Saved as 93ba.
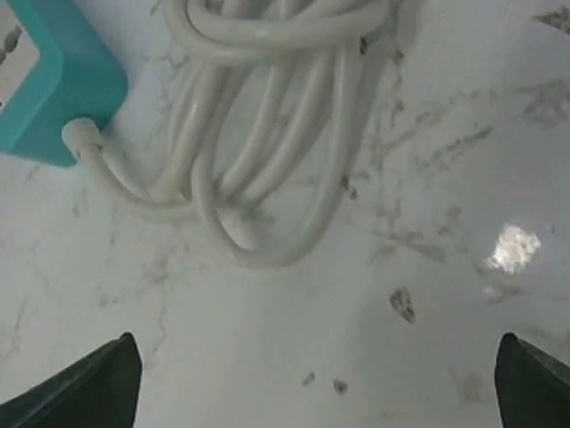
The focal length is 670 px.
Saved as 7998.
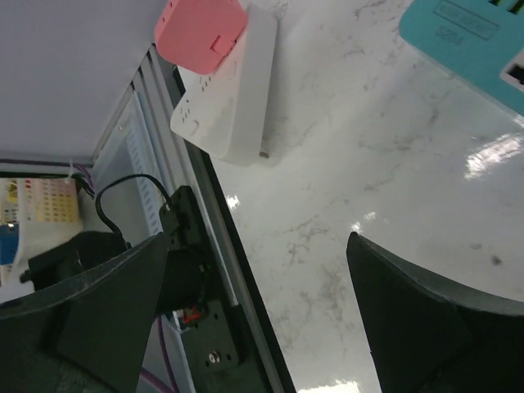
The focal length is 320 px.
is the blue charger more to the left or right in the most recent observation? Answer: right
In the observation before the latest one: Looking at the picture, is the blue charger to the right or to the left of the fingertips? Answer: left
